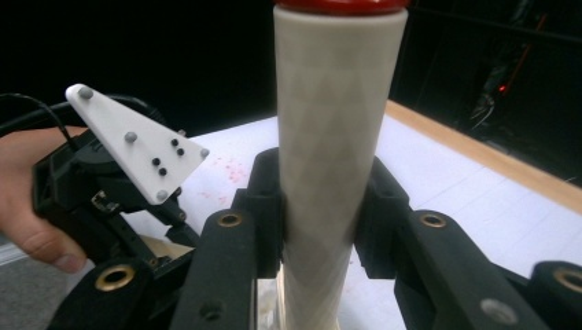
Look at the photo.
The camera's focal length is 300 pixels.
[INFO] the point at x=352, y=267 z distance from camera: 0.273 metres.
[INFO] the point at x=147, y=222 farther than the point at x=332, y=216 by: 0.229 metres.
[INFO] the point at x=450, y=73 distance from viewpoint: 1.315 metres.
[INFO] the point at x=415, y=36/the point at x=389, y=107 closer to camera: The point at x=389, y=107.
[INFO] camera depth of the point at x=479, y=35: 1.229 metres.
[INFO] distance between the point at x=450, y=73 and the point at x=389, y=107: 0.924 metres.
